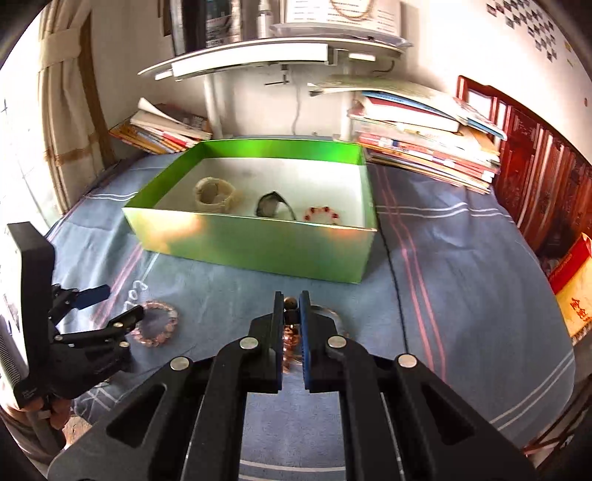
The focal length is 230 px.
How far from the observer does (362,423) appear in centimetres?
4.1

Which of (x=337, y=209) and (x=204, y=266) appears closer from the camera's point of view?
(x=204, y=266)

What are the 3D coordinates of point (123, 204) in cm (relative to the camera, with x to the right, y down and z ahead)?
(-33.7, -7.1, 35.9)

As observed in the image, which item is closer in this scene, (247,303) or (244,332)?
(244,332)

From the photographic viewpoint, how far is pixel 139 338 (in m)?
0.176

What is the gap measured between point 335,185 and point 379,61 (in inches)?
14.15

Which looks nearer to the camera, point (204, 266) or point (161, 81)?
point (204, 266)

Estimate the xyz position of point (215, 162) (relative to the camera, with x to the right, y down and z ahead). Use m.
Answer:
(-0.139, -0.142, 0.380)

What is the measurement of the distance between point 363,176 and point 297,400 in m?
0.257

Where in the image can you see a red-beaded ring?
(321, 215)

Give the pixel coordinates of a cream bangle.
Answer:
(215, 194)

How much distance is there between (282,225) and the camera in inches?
7.31

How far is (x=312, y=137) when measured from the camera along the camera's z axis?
578 mm

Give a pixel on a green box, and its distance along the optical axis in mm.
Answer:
(259,244), 209 mm

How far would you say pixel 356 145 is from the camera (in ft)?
1.038

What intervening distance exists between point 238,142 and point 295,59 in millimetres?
167

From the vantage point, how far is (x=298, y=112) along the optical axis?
55.9 centimetres

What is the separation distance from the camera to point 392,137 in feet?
1.121

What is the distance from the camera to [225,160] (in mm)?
374

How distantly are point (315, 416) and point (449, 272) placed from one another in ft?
0.716
